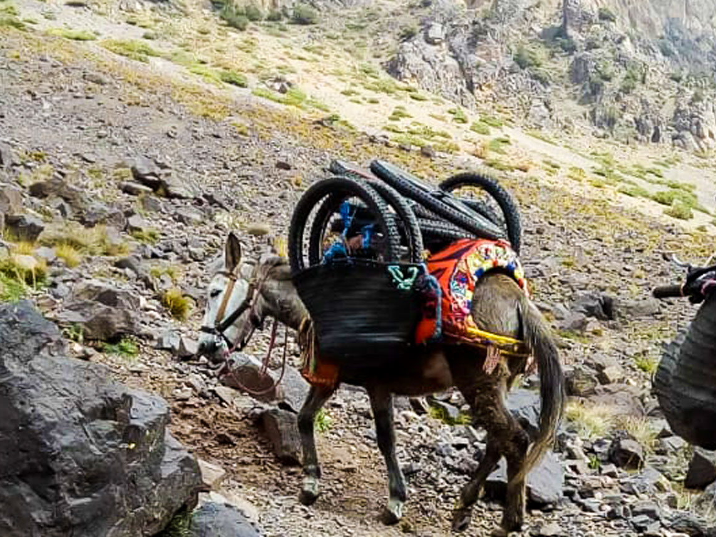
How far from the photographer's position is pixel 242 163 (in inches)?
731

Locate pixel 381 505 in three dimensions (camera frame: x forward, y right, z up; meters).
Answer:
(6.94, 0.17, -1.73)

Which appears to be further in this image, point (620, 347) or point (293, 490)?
point (620, 347)

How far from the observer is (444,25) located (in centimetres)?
6190

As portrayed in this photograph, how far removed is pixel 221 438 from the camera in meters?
7.18

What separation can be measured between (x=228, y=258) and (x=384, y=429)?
1794 millimetres

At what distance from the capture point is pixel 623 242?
21085 mm

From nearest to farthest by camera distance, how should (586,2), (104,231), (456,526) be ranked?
(456,526), (104,231), (586,2)

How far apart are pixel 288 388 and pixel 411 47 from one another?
5282 centimetres

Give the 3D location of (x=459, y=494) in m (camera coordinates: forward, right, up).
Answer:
(7.39, 0.79, -1.77)

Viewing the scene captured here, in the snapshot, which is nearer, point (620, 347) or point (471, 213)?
point (471, 213)

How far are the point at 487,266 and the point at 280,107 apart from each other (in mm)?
26695

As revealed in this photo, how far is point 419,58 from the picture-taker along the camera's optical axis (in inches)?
2291

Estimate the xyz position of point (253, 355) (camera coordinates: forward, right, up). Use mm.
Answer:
(8755, -910, -790)

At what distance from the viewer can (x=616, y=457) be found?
26.0 ft

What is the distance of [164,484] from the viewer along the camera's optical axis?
4.23m

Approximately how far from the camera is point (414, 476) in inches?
298

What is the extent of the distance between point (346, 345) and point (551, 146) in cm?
4305

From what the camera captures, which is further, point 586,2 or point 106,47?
point 586,2

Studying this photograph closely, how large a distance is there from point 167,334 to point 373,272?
248 centimetres

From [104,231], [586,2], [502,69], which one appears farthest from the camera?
[586,2]

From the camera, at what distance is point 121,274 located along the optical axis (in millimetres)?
9961

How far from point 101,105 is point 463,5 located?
60.2 m
